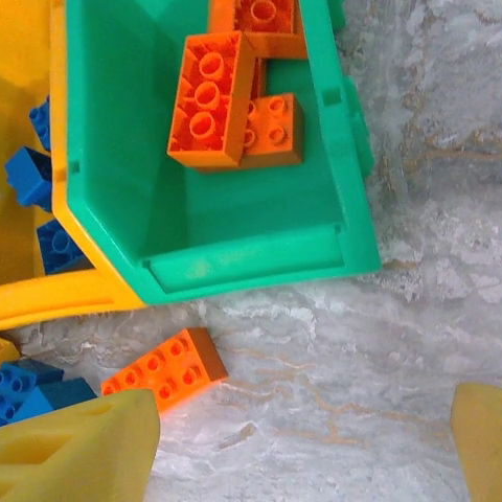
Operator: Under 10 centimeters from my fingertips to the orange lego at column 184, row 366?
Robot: No.
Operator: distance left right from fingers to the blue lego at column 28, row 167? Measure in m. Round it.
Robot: left by 0.16
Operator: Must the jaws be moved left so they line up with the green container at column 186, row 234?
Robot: Yes.
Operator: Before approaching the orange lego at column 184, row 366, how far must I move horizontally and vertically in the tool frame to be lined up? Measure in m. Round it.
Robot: left by 0.06; down by 0.07
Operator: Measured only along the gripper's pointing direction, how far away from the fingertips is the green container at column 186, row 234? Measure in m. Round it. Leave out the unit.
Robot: 0.15
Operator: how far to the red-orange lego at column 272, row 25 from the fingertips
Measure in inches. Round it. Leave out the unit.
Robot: 8
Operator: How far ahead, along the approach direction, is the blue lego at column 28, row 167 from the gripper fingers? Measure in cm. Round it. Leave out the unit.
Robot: 17
